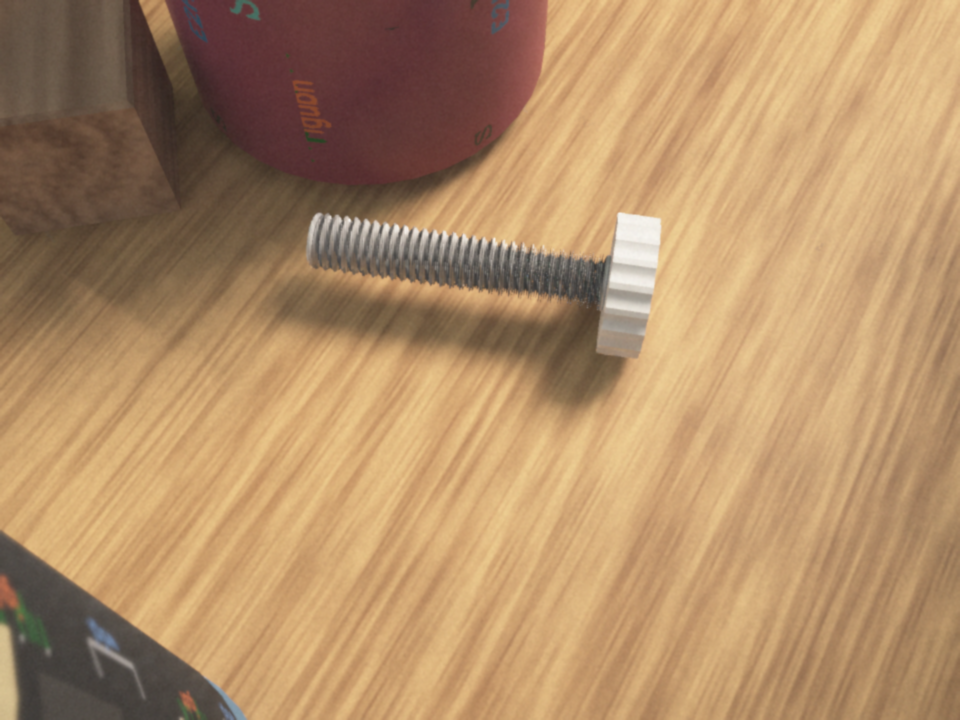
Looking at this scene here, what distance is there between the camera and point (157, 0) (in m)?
0.264

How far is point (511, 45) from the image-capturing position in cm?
21.4

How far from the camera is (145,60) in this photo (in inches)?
8.68

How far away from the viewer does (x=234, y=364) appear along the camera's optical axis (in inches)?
8.50

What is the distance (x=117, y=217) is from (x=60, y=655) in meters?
0.158

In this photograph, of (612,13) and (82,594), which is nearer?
(82,594)

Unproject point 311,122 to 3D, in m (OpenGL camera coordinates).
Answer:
(-0.035, 0.049, -0.212)

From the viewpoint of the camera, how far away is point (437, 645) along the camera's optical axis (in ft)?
0.622

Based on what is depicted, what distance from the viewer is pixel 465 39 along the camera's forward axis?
20.0cm

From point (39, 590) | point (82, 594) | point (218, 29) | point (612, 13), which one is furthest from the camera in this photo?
point (612, 13)

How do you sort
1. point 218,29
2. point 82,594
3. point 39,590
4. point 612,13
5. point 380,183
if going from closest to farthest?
point 39,590, point 82,594, point 218,29, point 380,183, point 612,13

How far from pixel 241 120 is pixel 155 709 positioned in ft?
0.461

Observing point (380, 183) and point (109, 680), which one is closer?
point (109, 680)

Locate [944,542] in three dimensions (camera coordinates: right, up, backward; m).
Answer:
(0.090, -0.035, -0.198)

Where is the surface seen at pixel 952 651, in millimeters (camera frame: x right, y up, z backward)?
(87, -54, -189)

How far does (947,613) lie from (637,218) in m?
0.095

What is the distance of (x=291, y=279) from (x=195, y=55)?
0.051 metres

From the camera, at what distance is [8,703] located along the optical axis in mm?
77

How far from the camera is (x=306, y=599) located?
0.635 feet

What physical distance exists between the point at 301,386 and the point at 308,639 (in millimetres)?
52

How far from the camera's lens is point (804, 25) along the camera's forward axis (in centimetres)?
25.9

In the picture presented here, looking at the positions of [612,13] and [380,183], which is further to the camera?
[612,13]

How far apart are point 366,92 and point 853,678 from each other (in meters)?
0.145
